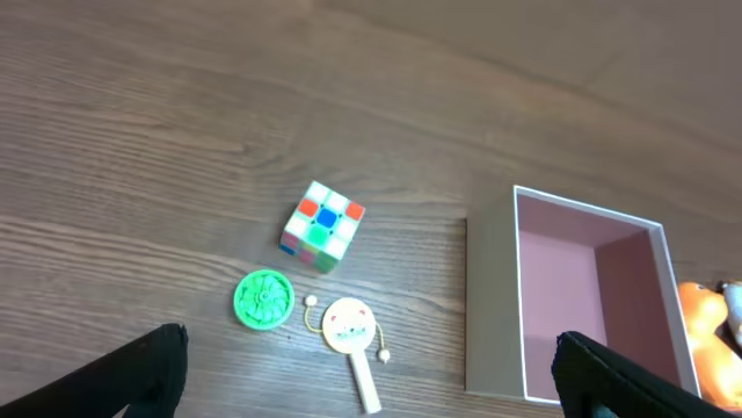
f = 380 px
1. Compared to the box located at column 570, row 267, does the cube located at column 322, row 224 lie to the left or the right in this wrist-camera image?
left
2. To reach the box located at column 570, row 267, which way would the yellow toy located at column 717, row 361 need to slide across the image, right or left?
left
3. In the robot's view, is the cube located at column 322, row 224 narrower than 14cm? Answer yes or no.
yes
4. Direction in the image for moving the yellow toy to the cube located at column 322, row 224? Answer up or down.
up
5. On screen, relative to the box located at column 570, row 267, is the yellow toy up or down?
down
